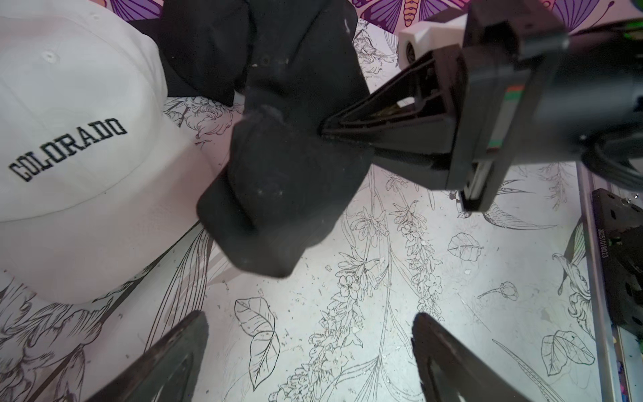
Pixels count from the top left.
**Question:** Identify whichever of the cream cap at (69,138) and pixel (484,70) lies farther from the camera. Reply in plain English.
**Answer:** Of the cream cap at (69,138) and pixel (484,70), the more distant from the viewpoint is the cream cap at (69,138).

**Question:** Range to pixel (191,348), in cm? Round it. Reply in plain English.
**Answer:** In camera coordinates, pixel (191,348) has a depth of 8 centimetres.

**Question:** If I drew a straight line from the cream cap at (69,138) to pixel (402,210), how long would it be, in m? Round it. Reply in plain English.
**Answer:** Measured point to point, the cream cap at (69,138) and pixel (402,210) are 0.33 metres apart.

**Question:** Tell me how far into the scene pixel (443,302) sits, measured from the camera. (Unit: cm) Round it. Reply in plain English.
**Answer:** Measured from the camera, pixel (443,302) is 24 centimetres away.

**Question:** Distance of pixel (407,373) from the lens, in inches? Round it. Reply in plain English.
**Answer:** In camera coordinates, pixel (407,373) has a depth of 8 inches.

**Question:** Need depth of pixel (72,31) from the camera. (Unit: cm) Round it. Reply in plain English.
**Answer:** Measured from the camera, pixel (72,31) is 17 centimetres away.

